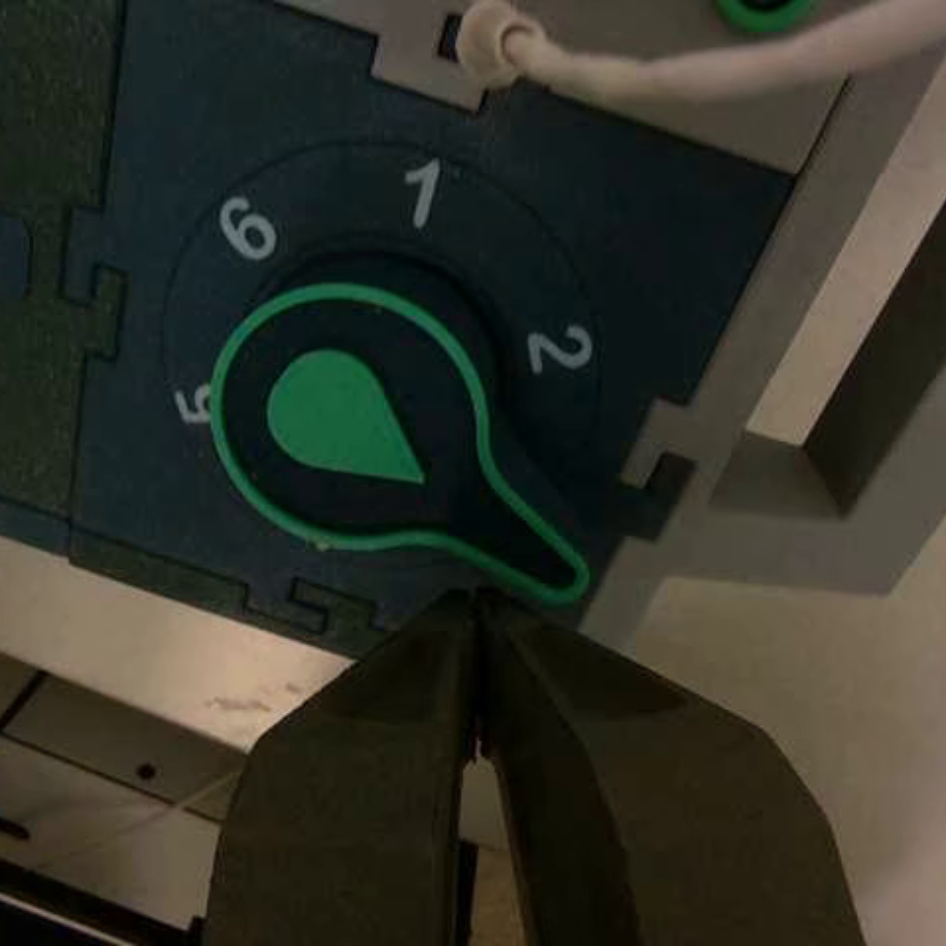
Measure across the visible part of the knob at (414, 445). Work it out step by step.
Actual span ≈ 4.0 cm
Edges: (261, 514), (499, 408)
Apparent span = √((499 - 261)² + (514 - 408)²) = 261 px
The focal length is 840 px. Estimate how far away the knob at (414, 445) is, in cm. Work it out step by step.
Depth = focal length · actual span / apparent span = 840 · 4.0 / 261 = 12.9 cm
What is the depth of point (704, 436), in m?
0.14
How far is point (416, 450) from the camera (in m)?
0.12
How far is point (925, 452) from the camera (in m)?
0.13
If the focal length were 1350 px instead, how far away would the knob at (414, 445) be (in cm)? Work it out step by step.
Depth = focal length · actual span / apparent span = 1350 · 4.0 / 261 = 20.7 cm
